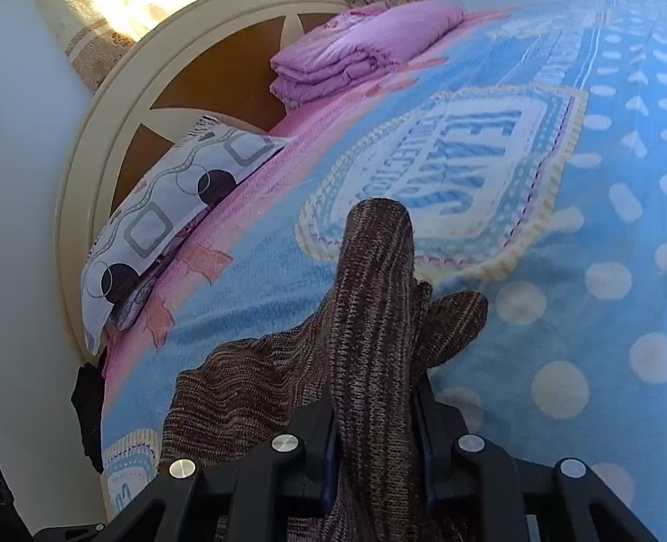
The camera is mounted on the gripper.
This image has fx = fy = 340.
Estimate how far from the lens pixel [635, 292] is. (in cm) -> 12.7 centimetres
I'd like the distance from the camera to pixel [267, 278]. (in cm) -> 34.7 centimetres
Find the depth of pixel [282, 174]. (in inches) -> 21.8 inches
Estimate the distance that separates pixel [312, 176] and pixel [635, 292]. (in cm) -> 41.9 centimetres
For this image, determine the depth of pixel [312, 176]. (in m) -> 0.472 metres
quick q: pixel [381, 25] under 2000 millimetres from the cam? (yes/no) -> yes
